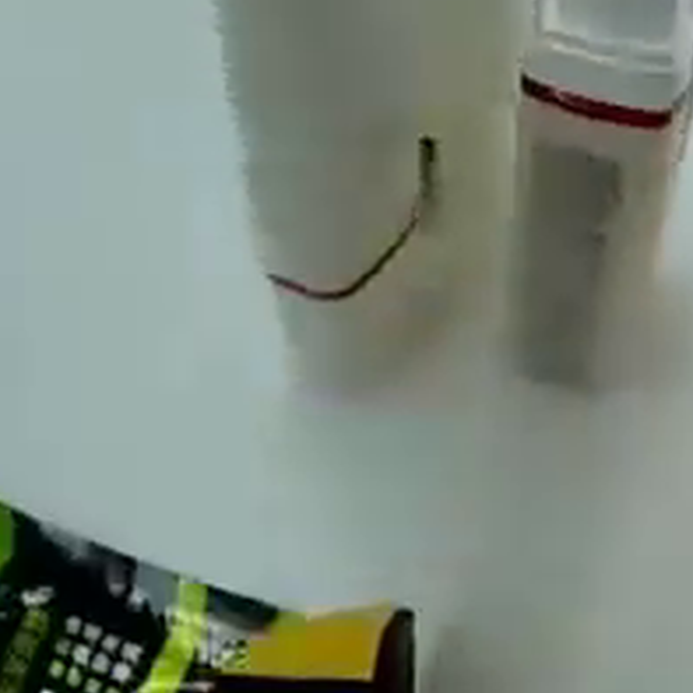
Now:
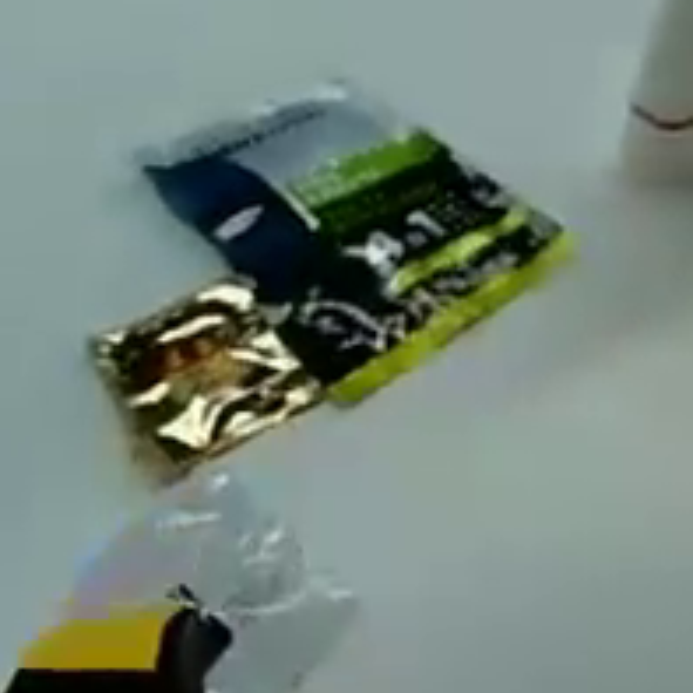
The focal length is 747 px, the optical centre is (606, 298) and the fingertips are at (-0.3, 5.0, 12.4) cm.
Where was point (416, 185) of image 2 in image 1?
[17, 628]
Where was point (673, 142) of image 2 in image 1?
[364, 303]
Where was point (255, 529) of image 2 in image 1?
out of view
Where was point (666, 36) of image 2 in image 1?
[267, 125]
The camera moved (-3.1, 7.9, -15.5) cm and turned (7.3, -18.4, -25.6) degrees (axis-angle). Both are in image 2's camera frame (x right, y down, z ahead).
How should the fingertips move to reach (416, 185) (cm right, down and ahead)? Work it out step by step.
Same point in image 1: (17, 628)
Lens distortion: large, but it mostly cancels out here
With the camera's turn undone = (17, 628) rotated by (-7.3, 18.4, 25.6) degrees = (232, 467)
Disparity in y = 467 - 185 = 282 px
Pixels from centre = 467 - 298 = 169 px
Depth = (focal length * move down - pixels from centre * move ahead) / disparity = (747 * 7.9 - 169 * (-15.5)) / 282 = (5901.3 - (-2619.5)) / 282 = 8520.8 / 282 = 30.2 cm
Right of the camera ≈ -7.9 cm
Down from the camera ≈ -4.7 cm
From the fingertips = (right, down, depth) - fingertips = (-7.9, -4.7, 30.2) - (-0.3, 5.0, 12.4) = (-7.6, -9.7, 17.8) cm
Between the fingers? no
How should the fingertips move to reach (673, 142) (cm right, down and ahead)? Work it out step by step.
Same point in image 1: (364, 303)
Lens distortion: small
With the camera's turn undone = (364, 303) rotated by (-7.3, 18.4, 25.6) degrees = (604, 345)
Disparity in y = 345 - 142 = 203 px
Pixels from centre = 345 - 298 = 47 px
Depth = (focal length * move down - pixels from centre * move ahead) / disparity = (747 * 7.9 - 47 * (-15.5)) / 203 = (5901.3 - (-728.5)) / 203 = 6629.8 / 203 = 32.7 cm
Right of the camera ≈ 3.0 cm
Down from the camera ≈ -7.0 cm
From the fingertips = (right, down, depth) - fingertips = (3.0, -7.0, 32.7) - (-0.3, 5.0, 12.4) = (3.3, -12.0, 20.3) cm
Between the fingers? no
